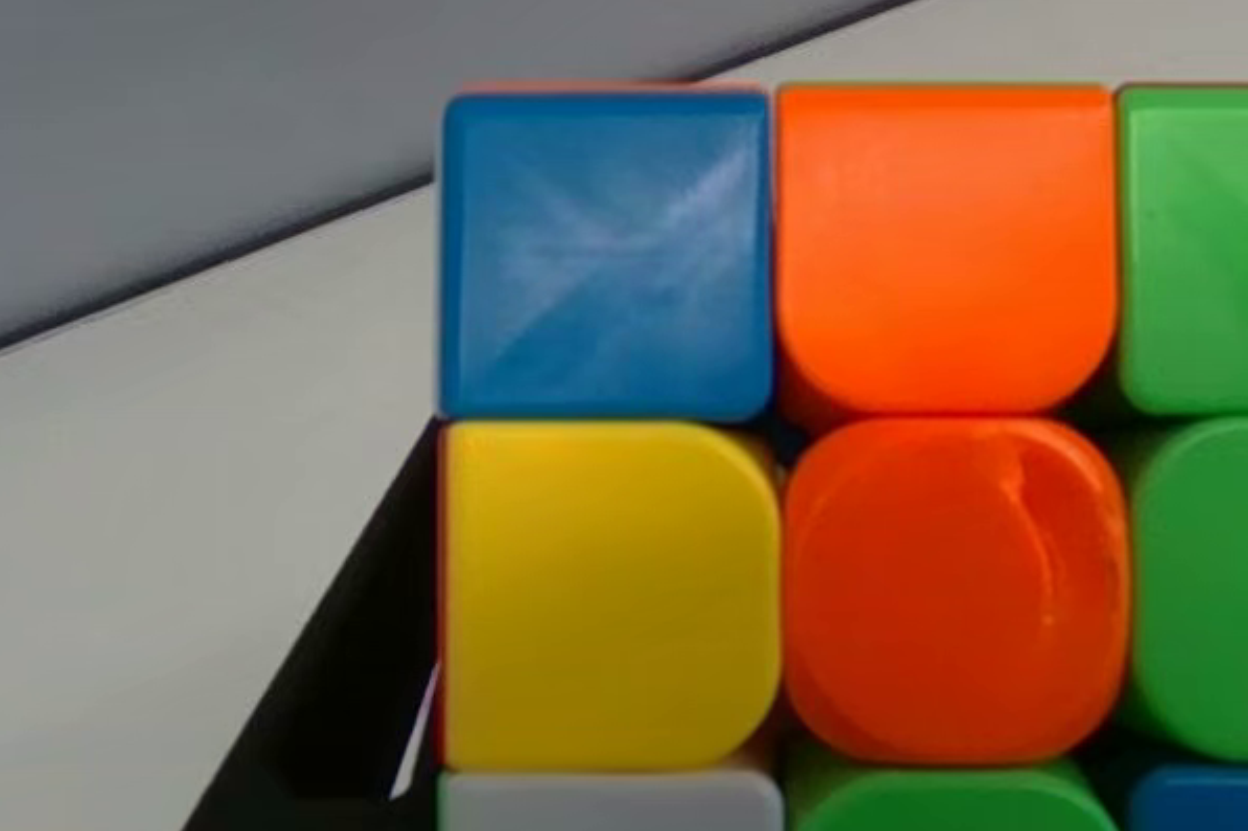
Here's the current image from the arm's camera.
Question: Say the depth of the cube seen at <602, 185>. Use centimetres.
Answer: 7.7 cm.

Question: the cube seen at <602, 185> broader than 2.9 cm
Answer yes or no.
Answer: No.

